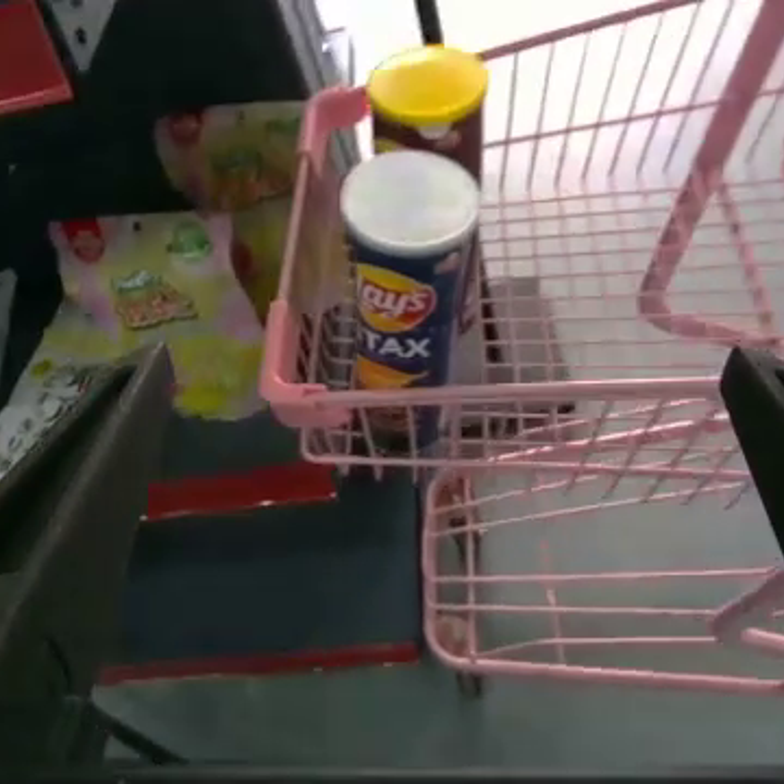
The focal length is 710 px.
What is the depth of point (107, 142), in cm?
69.6
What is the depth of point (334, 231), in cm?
58.2
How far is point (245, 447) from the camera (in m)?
0.652
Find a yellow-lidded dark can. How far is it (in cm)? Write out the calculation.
Pixel: (408, 197)
Endpoints: (356, 270), (464, 270)
Apparent span = 464 - 356 = 108 px
True span ≈ 5.4 cm
Distance from the camera = focal length * true span / apparent span = 710 * 5.4 / 108 = 35.5 cm
